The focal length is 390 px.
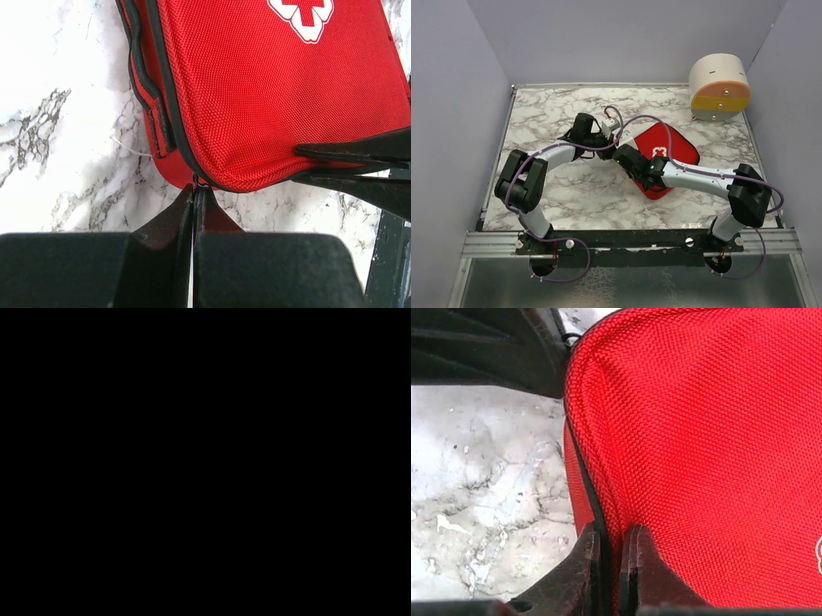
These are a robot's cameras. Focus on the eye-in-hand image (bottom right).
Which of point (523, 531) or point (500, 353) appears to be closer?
point (500, 353)

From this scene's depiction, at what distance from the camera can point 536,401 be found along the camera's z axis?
23.1 centimetres

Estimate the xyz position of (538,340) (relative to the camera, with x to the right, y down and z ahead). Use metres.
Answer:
(-0.024, -0.037, 0.123)

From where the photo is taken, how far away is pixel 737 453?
0.15 m

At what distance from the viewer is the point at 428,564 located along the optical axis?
222 millimetres

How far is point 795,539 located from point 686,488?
0.06 metres

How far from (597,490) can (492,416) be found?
4.75 inches

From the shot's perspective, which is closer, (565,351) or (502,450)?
(565,351)

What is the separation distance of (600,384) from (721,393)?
0.157 feet

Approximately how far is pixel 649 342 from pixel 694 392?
0.082 feet

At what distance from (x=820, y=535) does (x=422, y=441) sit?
0.21m

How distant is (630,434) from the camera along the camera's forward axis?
0.14 metres

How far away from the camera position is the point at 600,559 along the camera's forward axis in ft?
0.34

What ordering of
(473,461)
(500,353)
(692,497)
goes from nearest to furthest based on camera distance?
(500,353) < (692,497) < (473,461)

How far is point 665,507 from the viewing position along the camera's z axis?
0.484 feet

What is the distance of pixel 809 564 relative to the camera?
6.34 inches

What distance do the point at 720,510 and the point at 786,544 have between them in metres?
0.04

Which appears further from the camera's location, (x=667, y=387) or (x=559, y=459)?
(x=559, y=459)

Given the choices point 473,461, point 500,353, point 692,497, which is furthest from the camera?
point 473,461

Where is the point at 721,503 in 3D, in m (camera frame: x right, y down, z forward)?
(0.043, 0.017, 0.155)

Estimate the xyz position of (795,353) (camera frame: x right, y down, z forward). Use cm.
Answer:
(7.0, -4.3, 15.0)

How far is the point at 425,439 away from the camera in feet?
0.73

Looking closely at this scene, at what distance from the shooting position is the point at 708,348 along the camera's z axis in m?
0.14
